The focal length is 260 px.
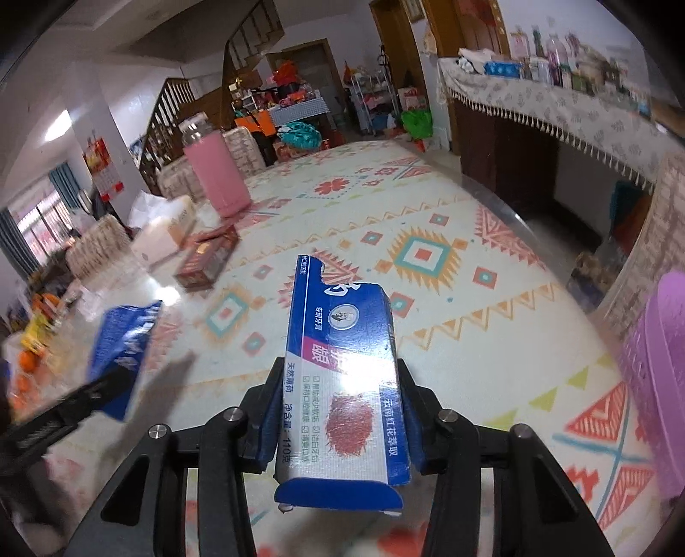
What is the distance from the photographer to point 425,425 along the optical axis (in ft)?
0.24

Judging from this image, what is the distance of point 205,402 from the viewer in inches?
6.63

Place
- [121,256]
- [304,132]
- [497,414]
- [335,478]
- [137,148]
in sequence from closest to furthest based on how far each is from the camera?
[335,478] → [497,414] → [121,256] → [304,132] → [137,148]

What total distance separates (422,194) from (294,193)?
0.20m

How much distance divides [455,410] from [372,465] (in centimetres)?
7.2

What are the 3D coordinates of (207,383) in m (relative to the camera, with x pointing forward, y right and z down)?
(0.180, -0.102, 0.069)

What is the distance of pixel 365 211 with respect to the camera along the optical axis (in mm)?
286

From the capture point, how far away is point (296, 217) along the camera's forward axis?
324mm

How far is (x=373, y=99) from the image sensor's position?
290.1 cm

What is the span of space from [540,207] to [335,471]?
1829 millimetres

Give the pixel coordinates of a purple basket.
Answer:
(659, 386)

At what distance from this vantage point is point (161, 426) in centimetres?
6.3

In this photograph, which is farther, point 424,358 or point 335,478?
point 424,358

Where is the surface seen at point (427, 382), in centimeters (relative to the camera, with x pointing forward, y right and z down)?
(13.9, 5.1, 5.0)

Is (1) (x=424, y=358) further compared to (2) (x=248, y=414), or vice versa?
(1) (x=424, y=358)

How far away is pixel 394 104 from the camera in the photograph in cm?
289.3

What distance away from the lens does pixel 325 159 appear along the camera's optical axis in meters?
0.48

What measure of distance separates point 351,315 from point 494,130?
1.33m
